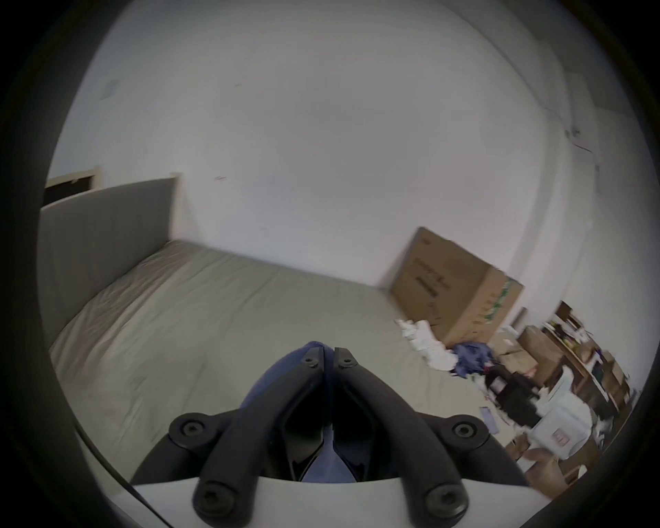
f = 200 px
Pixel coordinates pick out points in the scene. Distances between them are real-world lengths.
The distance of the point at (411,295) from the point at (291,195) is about 91.6 cm.
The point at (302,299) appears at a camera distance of 88.4 cm.
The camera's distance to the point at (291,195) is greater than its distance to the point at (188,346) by 56.7 cm.
